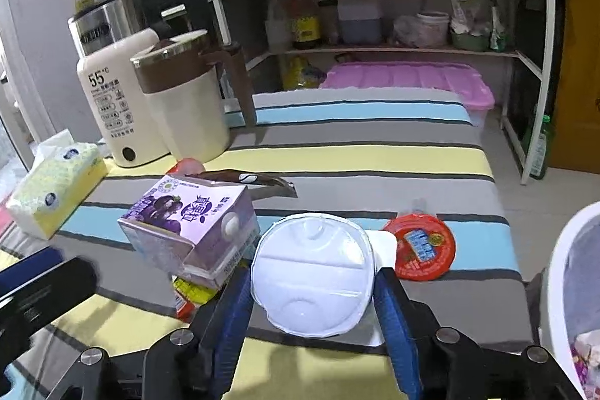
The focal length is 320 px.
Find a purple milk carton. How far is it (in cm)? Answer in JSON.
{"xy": [196, 227], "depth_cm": 15.1}
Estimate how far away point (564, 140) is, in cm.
86.6
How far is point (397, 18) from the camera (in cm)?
100.2
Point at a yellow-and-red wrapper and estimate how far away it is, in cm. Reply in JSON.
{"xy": [188, 294], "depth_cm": 18.0}
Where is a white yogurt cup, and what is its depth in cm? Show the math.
Pixel: (314, 278)
Opposite edges: (299, 336), (339, 217)
Apparent size = √((339 − 299)² + (336 − 217)²) = 126 px
True size ≈ 4.6 cm
Depth = focal length × true size / apparent size = 320 × 4.6 / 126 = 11.7 cm
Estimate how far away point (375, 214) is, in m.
0.235
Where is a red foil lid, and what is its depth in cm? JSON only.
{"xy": [421, 245], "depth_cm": 17.2}
